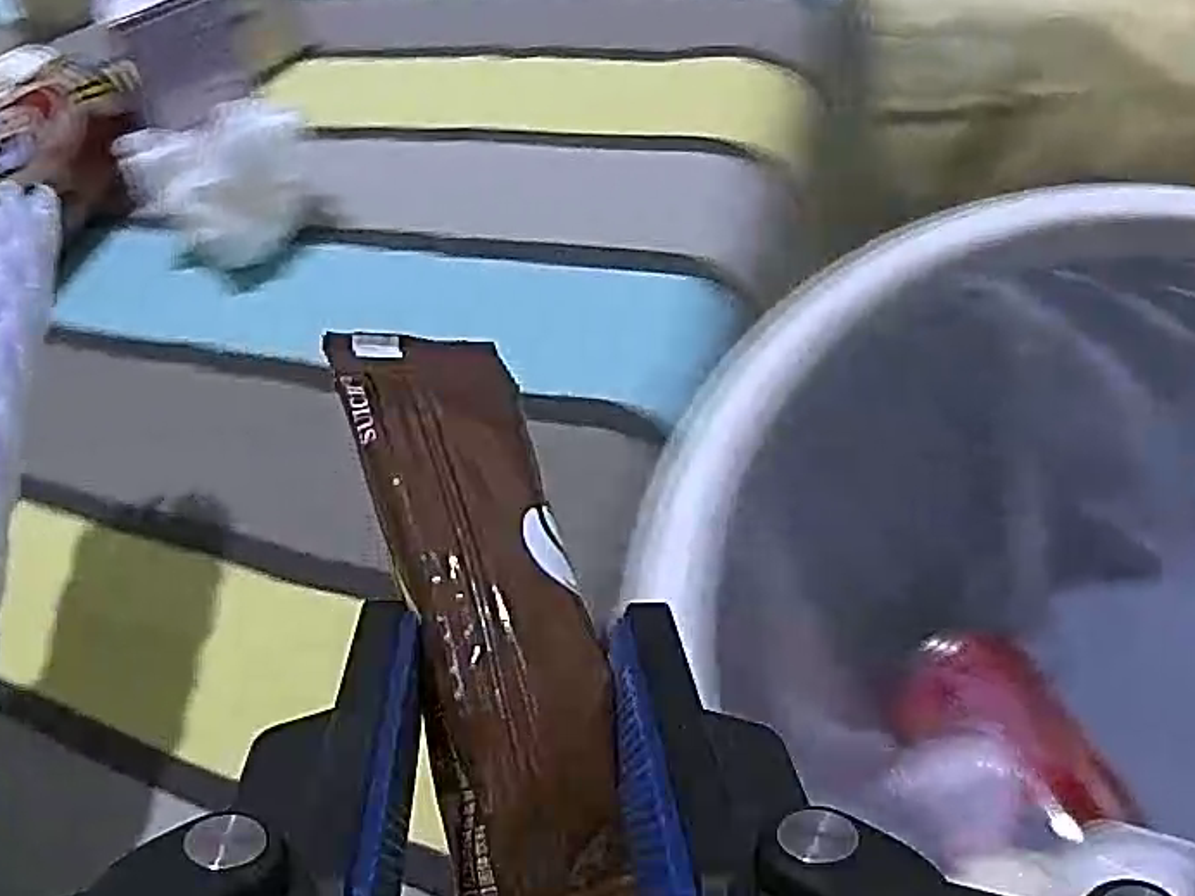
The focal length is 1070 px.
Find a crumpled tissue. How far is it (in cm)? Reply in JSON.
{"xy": [232, 182], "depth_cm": 27.9}
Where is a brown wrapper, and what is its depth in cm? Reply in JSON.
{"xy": [494, 663], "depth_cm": 11.6}
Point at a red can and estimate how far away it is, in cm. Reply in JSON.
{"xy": [1012, 732], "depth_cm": 27.2}
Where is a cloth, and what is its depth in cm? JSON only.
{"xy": [456, 130], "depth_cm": 32.6}
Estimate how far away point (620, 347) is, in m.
0.24
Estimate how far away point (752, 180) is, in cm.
28.4
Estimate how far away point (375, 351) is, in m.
0.14
